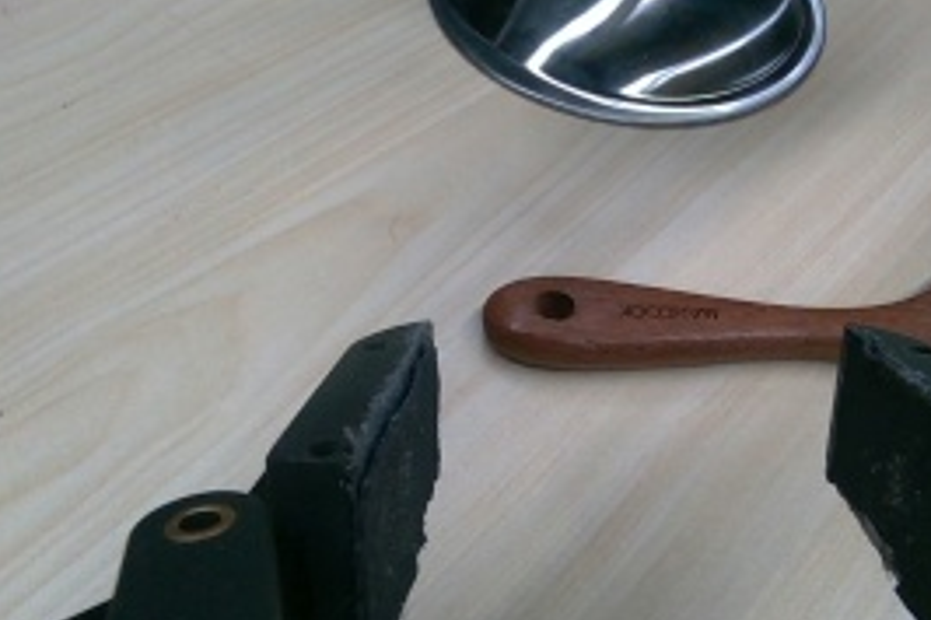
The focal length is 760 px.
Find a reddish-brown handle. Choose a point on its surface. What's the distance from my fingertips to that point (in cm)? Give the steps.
Where the fingertips would meet: at (635, 383), depth ≈ 11.4 cm
Reddish-brown handle: at (561, 324), depth ≈ 18.9 cm
Ahead = object depth - fingertip depth = 18.9 - 11.4 = 7.5 cm
Right of the fingertips ≈ -1.2 cm
Down from the fingertips ≈ -1.0 cm
Straight-line distance = sqrt(ahead^2 + right^2 + down^2) = sqrt(7.5^2 + (-1.2)^2 + (-1.0)^2) = 7.7 cm
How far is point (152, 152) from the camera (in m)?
0.220
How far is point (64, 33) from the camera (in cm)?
24.3
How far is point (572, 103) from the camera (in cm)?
24.7
